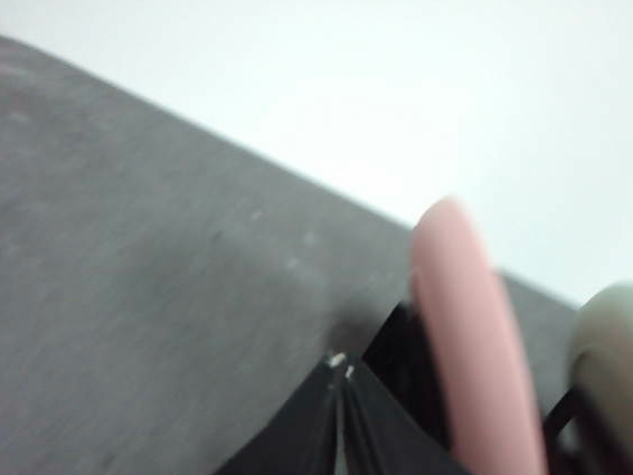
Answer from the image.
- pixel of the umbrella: No umbrella visible.
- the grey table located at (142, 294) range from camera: 36 centimeters.
